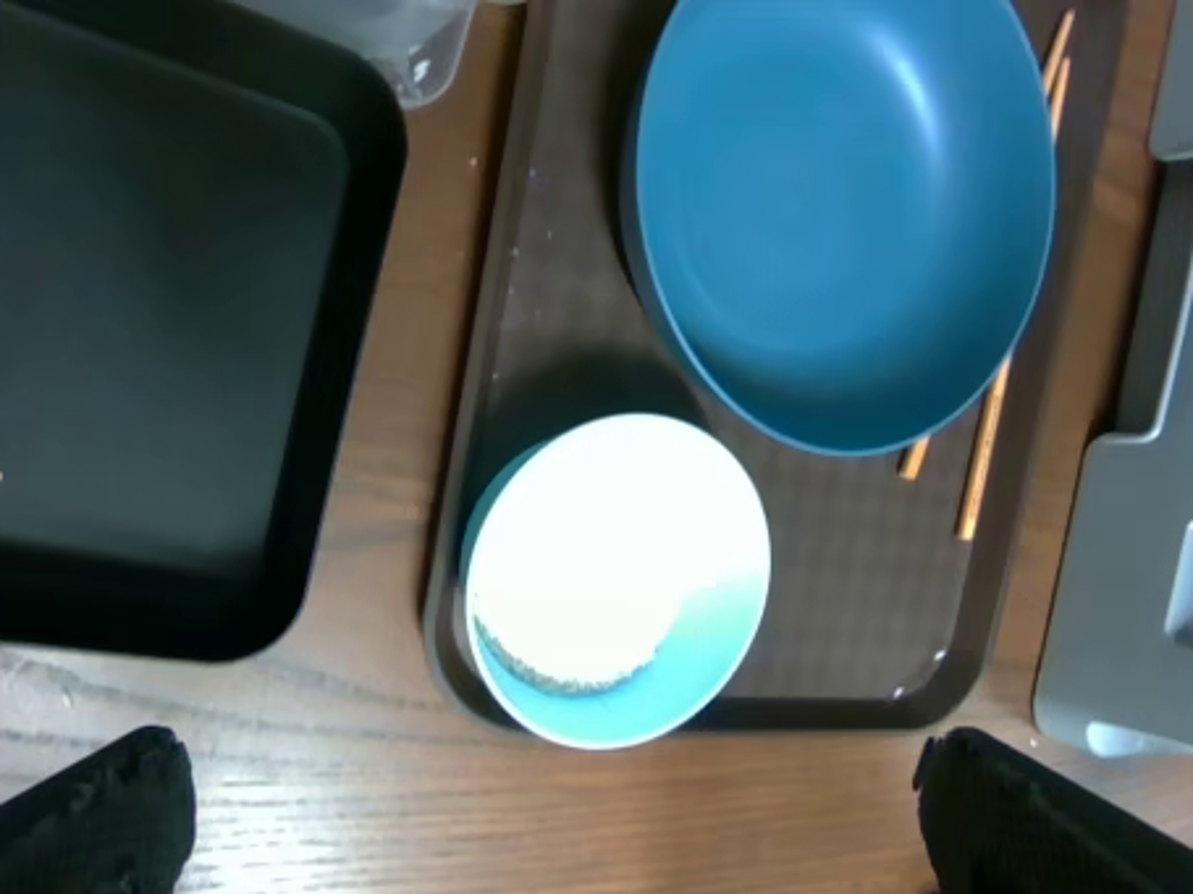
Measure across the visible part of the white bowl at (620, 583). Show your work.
Physical span ≈ 12.4 cm
Edges: (614, 415), (614, 748)
Span in pixels = 748 − 415 = 333 px
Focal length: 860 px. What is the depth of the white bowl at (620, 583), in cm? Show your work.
Distance = focal length × physical span / span in pixels = 860 × 12.4 / 333 = 32.0 cm
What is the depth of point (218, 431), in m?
0.281
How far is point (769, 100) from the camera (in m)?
0.346
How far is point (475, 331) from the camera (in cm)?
30.6
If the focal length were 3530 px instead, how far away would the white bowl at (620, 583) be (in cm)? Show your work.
Distance = focal length × physical span / span in pixels = 3530 × 12.4 / 333 = 131.4 cm
